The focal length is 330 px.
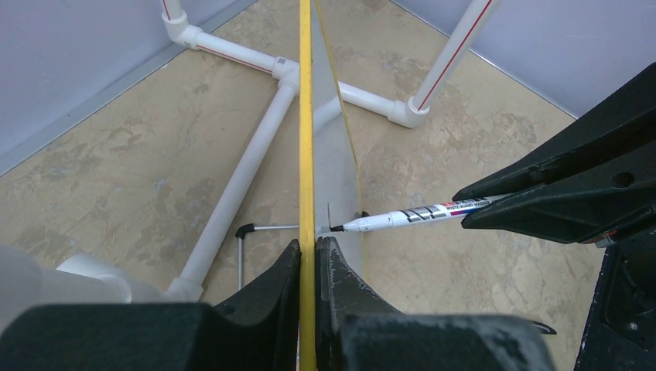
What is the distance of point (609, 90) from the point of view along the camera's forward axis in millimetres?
593

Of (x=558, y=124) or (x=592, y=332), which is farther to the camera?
(x=558, y=124)

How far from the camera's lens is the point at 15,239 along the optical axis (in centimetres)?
36.3

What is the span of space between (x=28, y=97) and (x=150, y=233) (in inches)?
8.89

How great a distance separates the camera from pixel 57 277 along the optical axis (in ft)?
0.444

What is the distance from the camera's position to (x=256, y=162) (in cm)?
43.3

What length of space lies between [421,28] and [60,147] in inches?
24.20

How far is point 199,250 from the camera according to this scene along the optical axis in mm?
369

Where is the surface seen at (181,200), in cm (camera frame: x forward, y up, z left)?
(41.3, -1.5, 18.9)

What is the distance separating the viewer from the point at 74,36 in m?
0.405

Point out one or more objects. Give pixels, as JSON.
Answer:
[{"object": "white marker", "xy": [410, 217]}]

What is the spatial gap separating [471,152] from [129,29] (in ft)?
1.759

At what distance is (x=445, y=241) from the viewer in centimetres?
45.6

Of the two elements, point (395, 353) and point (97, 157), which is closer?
point (395, 353)

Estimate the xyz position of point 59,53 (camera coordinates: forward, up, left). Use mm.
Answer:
(401, 164, 334)

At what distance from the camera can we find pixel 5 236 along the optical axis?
0.363 meters

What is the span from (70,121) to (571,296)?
2.351ft

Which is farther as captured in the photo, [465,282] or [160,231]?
[465,282]
